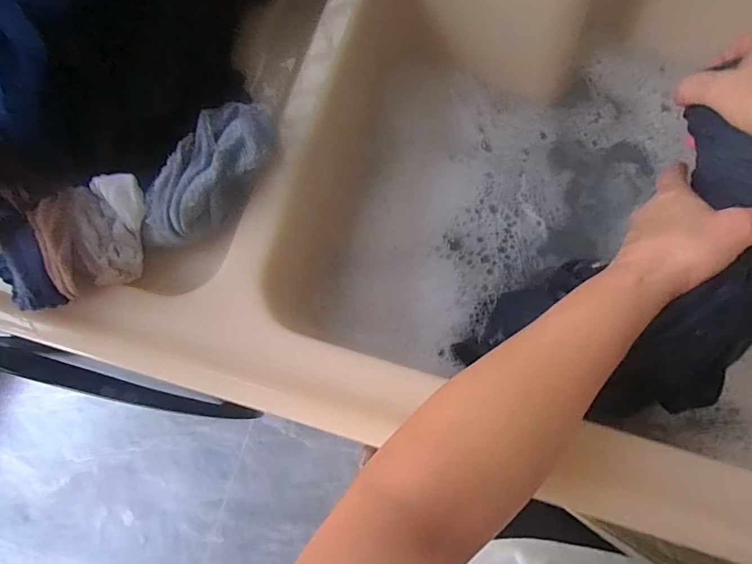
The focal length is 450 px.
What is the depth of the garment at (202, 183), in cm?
32.6
